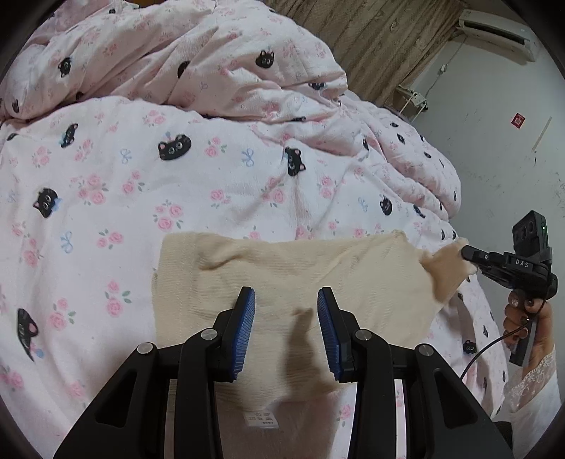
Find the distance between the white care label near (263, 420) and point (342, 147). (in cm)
approximately 34.1 centimeters
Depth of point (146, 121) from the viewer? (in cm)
approximately 16.9 centimeters
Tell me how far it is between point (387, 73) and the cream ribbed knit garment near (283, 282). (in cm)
approximately 216.3 centimeters
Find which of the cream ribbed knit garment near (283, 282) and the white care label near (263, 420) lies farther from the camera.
the cream ribbed knit garment
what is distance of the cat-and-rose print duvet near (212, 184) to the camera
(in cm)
approximately 18.0 centimeters
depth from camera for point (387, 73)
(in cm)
approximately 137.0 centimeters
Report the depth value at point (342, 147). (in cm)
approximately 30.6 centimeters
